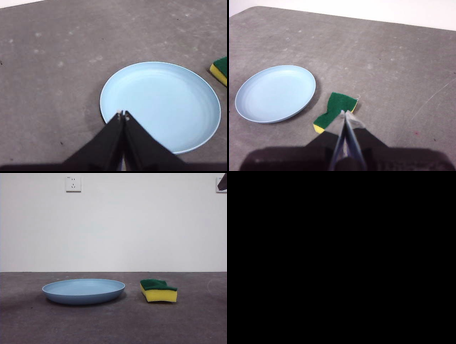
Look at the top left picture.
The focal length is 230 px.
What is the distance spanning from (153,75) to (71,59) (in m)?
0.190

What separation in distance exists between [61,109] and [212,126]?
25.8 cm

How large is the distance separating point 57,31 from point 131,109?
0.330m

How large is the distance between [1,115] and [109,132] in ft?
1.214

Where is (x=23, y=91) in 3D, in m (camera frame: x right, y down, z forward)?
(-0.174, 0.011, 0.458)

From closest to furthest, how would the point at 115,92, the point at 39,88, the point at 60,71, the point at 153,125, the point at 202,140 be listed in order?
the point at 202,140 → the point at 153,125 → the point at 115,92 → the point at 39,88 → the point at 60,71

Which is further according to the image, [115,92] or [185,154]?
[115,92]

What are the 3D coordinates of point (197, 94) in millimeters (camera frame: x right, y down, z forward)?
(155, 17, 424)

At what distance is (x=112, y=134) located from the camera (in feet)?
0.336

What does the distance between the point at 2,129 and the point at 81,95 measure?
14.2 centimetres

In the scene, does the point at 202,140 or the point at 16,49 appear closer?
the point at 202,140

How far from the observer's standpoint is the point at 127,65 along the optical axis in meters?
0.509

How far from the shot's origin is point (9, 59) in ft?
1.747

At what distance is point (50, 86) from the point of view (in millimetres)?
467

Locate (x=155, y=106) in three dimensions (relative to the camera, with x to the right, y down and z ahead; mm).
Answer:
(76, 38, 415)

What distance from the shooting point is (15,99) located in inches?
17.49

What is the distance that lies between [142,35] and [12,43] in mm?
323

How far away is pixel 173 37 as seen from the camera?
1.909 ft

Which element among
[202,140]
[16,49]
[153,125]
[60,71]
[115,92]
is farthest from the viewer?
[16,49]

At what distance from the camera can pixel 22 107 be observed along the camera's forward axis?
0.430 m

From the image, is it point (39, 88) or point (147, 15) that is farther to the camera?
point (147, 15)

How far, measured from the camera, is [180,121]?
0.389 meters

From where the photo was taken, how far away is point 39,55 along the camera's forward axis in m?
0.541
